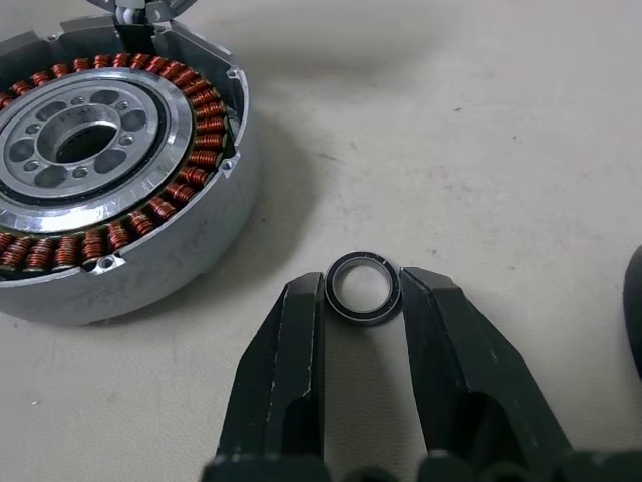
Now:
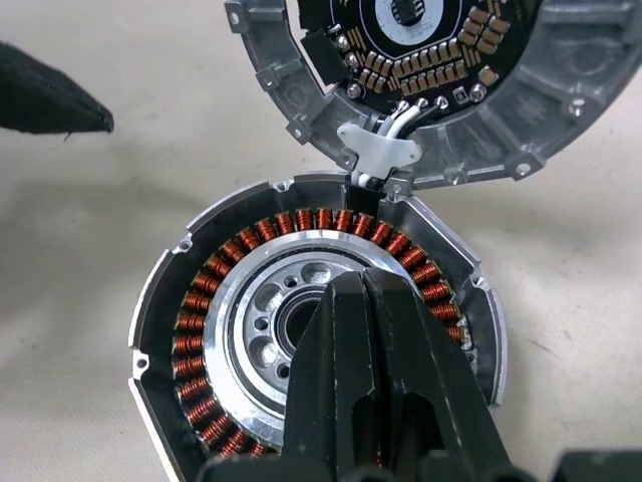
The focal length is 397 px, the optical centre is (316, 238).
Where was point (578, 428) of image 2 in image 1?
[358, 213]
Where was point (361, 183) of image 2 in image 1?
[127, 19]
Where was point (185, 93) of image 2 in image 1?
out of view
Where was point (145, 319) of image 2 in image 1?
out of view
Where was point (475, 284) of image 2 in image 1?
[231, 76]
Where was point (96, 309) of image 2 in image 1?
out of view
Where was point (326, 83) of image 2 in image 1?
out of view
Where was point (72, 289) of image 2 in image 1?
out of view
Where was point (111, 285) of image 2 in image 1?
out of view
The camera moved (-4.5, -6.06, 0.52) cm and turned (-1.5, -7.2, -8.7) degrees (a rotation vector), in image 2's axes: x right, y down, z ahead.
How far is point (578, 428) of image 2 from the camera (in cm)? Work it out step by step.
Same point in image 1: (358, 213)
Lens distortion: small
Corrected for the turn = (358, 213) rotated by (1.5, 7.2, 8.7) degrees = (414, 213)
Shift in y = 213 - 428 = -215 px
Pixels from centre = 213 - 238 = -25 px
Depth = (focal length · move down - pixels from centre · move ahead) / shift = (397 · (-6.06) - (-25) · 0.52) / (-215) = (-2405.82 - (-13)) / (-215) = -2392.82 / (-215) = 11.1 cm
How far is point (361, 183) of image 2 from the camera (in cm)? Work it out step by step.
Same point in image 1: (127, 19)
Lens distortion: small
Corrected for the turn = (127, 19) rotated by (1.5, 7.2, 8.7) degrees = (217, -6)
Shift in y = -6 - 183 = -189 px
Pixels from centre = -6 - 238 = -244 px
Depth = (focal length · move down - pixels from centre · move ahead) / shift = (397 · (-6.06) - (-244) · 0.52) / (-189) = (-2405.82 - (-126.88)) / (-189) = -2278.94 / (-189) = 12.1 cm
